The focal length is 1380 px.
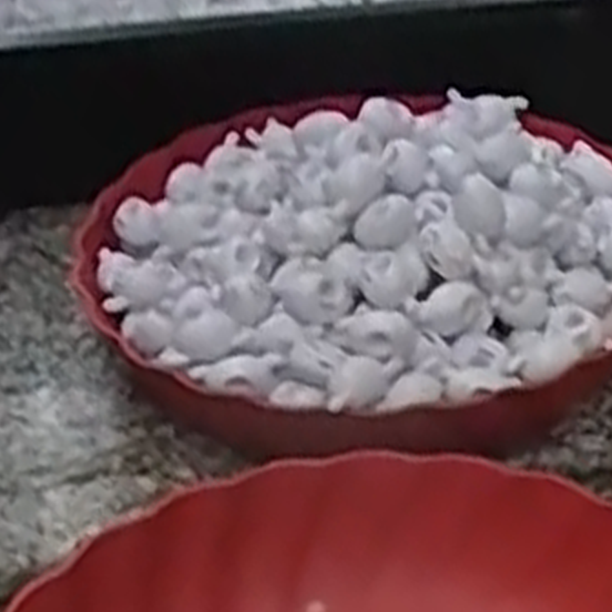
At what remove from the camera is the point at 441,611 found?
1.526ft

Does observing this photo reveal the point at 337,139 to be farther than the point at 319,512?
Yes

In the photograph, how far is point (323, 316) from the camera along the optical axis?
51.3 centimetres

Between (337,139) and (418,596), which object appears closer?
(418,596)

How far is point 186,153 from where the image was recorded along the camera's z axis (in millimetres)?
653

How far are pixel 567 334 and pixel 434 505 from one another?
0.297 feet

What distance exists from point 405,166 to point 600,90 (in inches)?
7.78

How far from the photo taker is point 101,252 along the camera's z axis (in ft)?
1.977

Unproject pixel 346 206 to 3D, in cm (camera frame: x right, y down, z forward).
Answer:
(1.6, -3.7, 52.5)

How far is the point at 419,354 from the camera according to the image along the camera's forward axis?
505 millimetres

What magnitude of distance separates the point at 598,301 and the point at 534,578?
14.0 cm

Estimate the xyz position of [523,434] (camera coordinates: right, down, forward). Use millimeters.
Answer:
(84, 49, 529)

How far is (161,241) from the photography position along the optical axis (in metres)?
0.598

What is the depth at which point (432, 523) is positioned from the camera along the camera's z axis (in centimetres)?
47.4

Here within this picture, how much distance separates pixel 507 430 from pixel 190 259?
5.93 inches

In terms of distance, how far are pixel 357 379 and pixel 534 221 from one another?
3.99 inches

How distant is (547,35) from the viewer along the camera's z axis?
65.5cm

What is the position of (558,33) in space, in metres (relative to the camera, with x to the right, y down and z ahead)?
(0.118, -0.127, 0.658)

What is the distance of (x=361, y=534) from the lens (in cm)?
47.8

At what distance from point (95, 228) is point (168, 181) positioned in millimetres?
50
